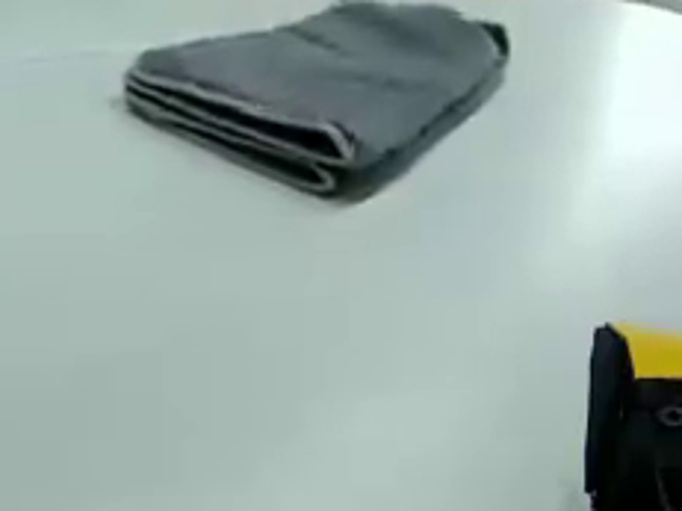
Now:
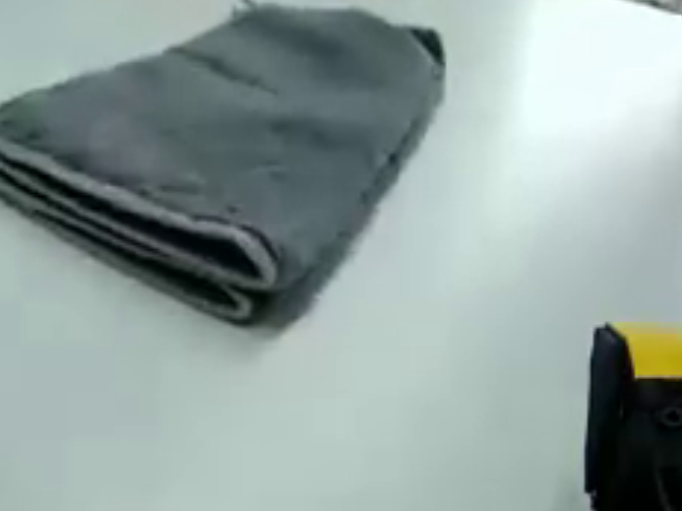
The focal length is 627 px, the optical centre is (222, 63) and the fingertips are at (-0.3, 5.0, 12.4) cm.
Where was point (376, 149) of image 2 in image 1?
[438, 96]
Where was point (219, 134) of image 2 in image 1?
[315, 78]
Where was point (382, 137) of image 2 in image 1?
[444, 90]
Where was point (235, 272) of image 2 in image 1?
[321, 154]
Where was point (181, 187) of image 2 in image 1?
[282, 101]
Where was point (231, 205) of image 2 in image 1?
[322, 111]
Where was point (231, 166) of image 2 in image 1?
[323, 92]
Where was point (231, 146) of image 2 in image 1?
[323, 84]
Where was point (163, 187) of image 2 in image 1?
[268, 100]
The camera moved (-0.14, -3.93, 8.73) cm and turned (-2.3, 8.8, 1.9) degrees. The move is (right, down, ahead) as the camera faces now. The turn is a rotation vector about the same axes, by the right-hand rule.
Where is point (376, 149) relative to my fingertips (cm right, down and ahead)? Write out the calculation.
Same point in image 1: (438, 96)
Lens distortion: small
Corrected for the turn = (438, 96) rotated by (2.3, -8.8, -1.9) degrees = (335, 65)
Disparity in y = 65 - 149 = -84 px
Pixels from centre = 65 - 63 = 2 px
Depth = (focal length * move down - pixels from centre * move ahead) / disparity = (627 * (-3.93) - 2 * 8.73) / (-84) = (-2464.11 - 17.46) / (-84) = -2481.57 / (-84) = 29.5 cm
Right of the camera ≈ 7.4 cm
Down from the camera ≈ 4.1 cm
Offset = (right, down, depth) - fingertips = (7.4, 4.1, 29.5) - (-0.3, 5.0, 12.4) = (7.7, -0.9, 17.1) cm
Between the fingers? no
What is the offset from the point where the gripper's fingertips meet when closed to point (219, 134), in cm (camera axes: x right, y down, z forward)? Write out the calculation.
Same point in image 1: (315, 78)
Lens distortion: small
Corrected for the turn = (315, 78) rotated by (2.3, -8.8, -1.9) degrees = (218, 51)
Disparity in y = 51 - 134 = -83 px
Pixels from centre = 51 - 63 = -12 px
Depth = (focal length * move down - pixels from centre * move ahead) / disparity = (627 * (-3.93) - (-12) * 8.73) / (-83) = (-2464.11 - (-104.76)) / (-83) = -2359.35 / (-83) = 28.4 cm
Right of the camera = (x - centre x) * depth / focal length = (219 - 222) * 28.4 / 627 = -0.1 cm
Down from the camera = (y - centre y) * depth / focal length = (134 - 63) * 28.4 / 627 = 3.2 cm
Offset = (right, down, depth) - fingertips = (-0.1, 3.2, 28.4) - (-0.3, 5.0, 12.4) = (0.2, -1.8, 16.0) cm
Between the fingers? no
